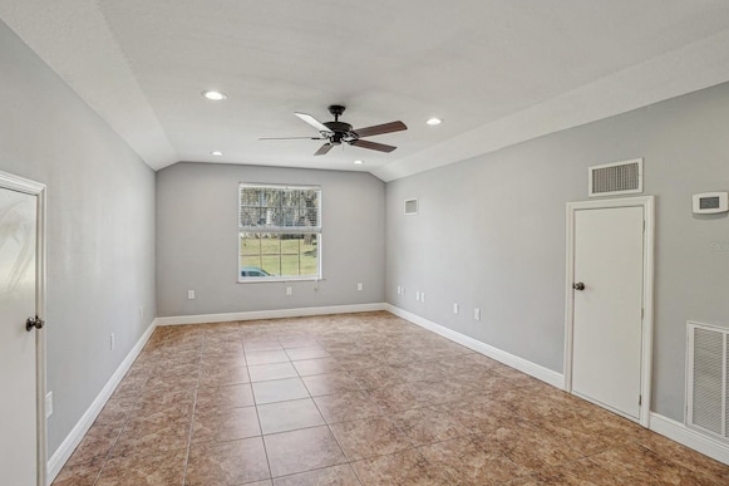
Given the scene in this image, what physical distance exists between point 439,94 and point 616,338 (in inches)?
99.4

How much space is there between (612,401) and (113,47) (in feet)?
14.8

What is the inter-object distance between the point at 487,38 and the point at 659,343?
255 cm

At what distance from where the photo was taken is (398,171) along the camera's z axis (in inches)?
254

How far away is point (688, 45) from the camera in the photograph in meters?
2.40

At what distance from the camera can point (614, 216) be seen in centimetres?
320

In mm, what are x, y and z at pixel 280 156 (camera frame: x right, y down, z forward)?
(-1266, -1297, 5613)

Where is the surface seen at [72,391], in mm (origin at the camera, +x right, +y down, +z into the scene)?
(-2002, 1013, 2506)

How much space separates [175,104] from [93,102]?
68 cm

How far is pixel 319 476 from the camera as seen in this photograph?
226 centimetres

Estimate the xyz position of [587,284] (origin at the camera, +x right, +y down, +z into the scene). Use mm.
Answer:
(2008, 374, 3444)

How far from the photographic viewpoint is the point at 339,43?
2339 millimetres

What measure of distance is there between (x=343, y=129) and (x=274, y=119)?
896 mm

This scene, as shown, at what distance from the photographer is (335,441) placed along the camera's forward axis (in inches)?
105

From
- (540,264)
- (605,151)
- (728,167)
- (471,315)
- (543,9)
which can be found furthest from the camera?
(471,315)

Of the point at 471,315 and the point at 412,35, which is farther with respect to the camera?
the point at 471,315

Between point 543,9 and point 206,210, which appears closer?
point 543,9

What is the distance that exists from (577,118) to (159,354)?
5.14m

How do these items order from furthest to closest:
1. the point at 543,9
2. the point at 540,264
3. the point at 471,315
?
the point at 471,315 → the point at 540,264 → the point at 543,9

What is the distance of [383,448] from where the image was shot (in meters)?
2.57

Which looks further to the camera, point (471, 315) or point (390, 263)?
point (390, 263)

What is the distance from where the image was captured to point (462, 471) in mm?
2345

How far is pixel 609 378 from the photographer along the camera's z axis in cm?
324
